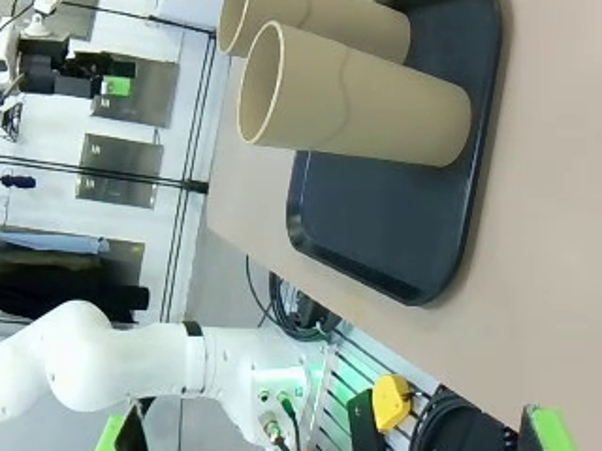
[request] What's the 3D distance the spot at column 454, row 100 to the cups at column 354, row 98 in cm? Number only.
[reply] 8.8
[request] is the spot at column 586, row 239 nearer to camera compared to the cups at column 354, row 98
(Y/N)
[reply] Y
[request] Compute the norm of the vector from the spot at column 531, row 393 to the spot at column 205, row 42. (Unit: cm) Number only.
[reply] 421.5
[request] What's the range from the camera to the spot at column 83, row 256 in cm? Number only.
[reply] 414.3
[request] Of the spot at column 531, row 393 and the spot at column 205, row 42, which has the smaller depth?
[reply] spot at column 531, row 393
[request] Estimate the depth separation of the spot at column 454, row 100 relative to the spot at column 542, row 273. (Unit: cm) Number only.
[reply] 8.3
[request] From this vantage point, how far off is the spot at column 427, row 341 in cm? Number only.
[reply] 51.3
